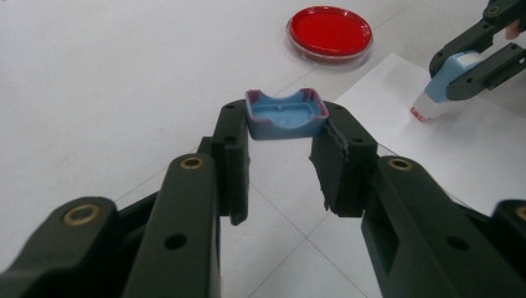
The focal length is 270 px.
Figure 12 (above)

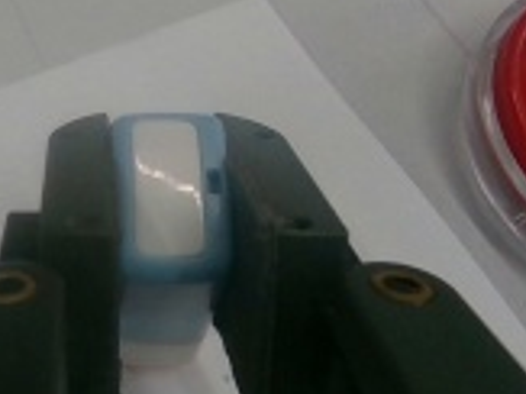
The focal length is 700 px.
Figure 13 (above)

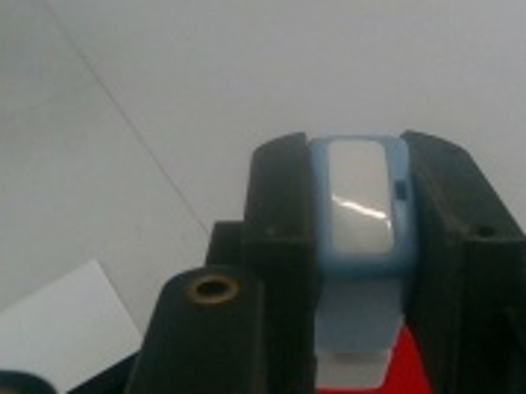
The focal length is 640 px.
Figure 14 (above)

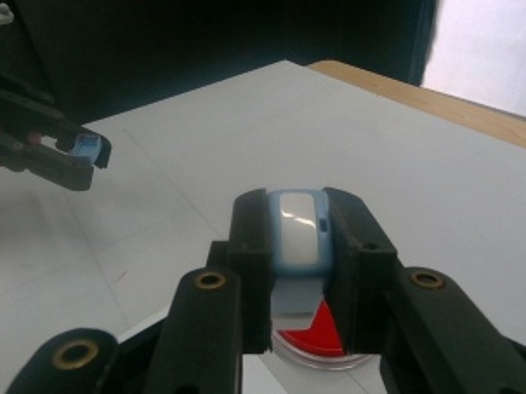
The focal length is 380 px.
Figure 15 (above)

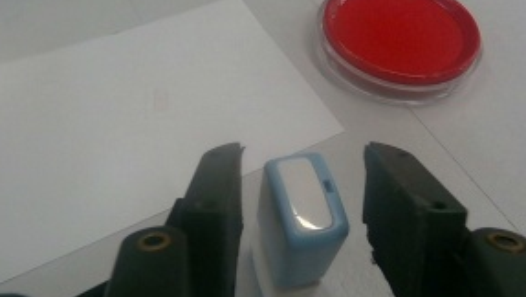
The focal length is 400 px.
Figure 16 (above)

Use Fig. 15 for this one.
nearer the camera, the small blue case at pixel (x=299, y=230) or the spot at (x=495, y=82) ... small blue case at pixel (x=299, y=230)
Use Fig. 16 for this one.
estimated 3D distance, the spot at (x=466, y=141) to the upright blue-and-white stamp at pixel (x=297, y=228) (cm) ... 12.1
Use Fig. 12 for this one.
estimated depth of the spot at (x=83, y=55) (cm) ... 23.6
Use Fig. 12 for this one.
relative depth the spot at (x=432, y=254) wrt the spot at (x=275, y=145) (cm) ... -14.0
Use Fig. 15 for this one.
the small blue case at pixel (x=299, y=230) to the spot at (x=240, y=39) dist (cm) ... 124.2
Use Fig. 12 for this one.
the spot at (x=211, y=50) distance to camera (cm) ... 24.7
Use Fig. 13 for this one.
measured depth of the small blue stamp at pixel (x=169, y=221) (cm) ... 8.3
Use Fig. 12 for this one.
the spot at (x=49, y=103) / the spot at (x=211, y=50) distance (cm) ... 13.5
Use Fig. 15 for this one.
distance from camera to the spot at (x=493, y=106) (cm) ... 150.3
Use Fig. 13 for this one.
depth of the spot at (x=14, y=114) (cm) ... 14.0
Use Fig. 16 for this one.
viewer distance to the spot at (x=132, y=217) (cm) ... 14.8
